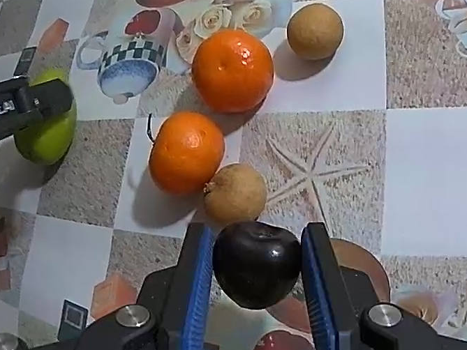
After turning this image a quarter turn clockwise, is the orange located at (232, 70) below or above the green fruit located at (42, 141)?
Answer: below
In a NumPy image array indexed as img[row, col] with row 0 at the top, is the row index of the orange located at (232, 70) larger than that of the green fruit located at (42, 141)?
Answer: no
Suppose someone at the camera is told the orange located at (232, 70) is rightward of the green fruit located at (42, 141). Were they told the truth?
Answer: yes
